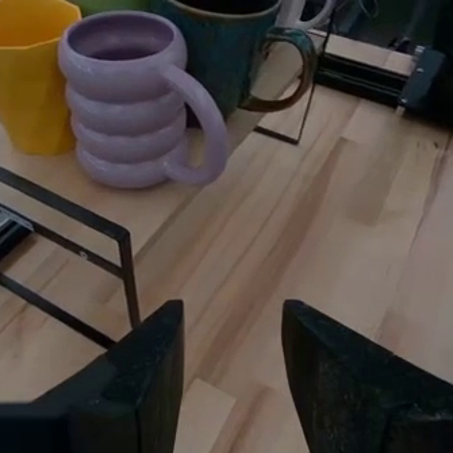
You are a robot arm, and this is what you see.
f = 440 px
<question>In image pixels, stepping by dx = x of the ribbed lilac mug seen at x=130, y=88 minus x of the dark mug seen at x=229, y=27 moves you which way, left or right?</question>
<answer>left</answer>
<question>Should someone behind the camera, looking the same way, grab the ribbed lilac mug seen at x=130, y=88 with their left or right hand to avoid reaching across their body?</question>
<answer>left</answer>
